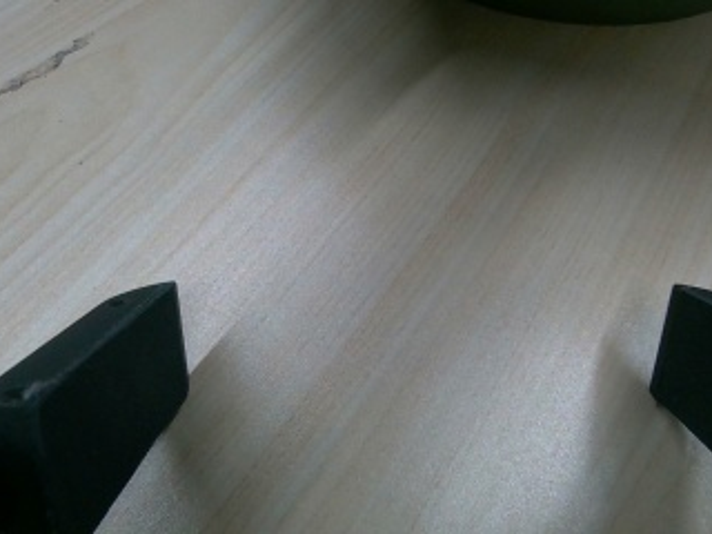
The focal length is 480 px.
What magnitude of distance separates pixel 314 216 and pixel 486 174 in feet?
0.144

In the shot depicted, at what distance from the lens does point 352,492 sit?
89 mm

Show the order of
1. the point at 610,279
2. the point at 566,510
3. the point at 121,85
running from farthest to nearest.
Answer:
the point at 121,85 → the point at 610,279 → the point at 566,510

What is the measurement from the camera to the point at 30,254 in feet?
0.373

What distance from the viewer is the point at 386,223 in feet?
0.375

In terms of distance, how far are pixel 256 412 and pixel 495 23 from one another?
0.428 feet

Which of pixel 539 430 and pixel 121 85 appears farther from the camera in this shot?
pixel 121 85

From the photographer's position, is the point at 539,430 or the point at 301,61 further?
the point at 301,61

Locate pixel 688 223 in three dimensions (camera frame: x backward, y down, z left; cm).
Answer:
(-11.2, -1.0, -8.0)

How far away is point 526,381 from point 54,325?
0.100m

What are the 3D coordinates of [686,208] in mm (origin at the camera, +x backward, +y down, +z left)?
(-114, -14, -80)

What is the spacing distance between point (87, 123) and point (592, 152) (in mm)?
133

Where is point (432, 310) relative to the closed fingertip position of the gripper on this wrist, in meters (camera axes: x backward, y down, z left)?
(0.009, 0.002, -0.002)

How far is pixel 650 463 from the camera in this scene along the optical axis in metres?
0.088

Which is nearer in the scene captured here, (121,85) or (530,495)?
(530,495)

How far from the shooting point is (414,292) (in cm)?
10.6

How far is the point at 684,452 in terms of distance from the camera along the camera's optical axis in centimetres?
8.9

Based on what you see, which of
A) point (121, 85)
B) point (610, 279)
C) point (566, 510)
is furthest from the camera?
point (121, 85)

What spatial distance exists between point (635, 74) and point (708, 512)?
0.370 ft

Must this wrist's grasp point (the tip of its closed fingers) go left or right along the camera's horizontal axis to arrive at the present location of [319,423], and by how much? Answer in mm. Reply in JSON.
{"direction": "left", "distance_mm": 21}

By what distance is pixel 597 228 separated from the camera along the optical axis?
0.112m

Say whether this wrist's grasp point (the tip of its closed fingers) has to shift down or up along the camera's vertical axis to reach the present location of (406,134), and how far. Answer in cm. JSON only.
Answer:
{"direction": "up", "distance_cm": 4.2}

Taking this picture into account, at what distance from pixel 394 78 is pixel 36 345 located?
10.9 centimetres

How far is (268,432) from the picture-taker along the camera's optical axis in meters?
0.094

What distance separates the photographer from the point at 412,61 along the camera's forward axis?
13.9cm

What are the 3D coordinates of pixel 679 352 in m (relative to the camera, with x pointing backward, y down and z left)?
(-0.078, 0.014, -0.054)

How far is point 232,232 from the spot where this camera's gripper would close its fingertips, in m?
0.046
